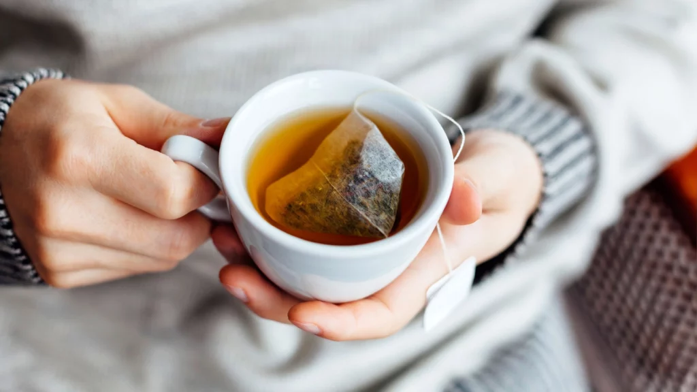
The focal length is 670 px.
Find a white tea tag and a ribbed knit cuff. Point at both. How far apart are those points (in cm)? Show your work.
White tea tag: pixel (448, 292), depth ~ 28.8 cm
Ribbed knit cuff: pixel (553, 154), depth ~ 33.7 cm
Difference in the image plane ~ 8.7 cm
Depth difference = 33.7 - 28.8 = 4.9 cm
Total distance = sqrt(difference in the image plane**2 + depth difference**2) = sqrt(8.7**2 + 4.9**2) = 10.0 cm
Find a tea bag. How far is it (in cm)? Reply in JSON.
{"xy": [342, 185], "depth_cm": 24.4}
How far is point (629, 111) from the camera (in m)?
0.359
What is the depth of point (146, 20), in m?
0.333
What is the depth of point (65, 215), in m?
0.259
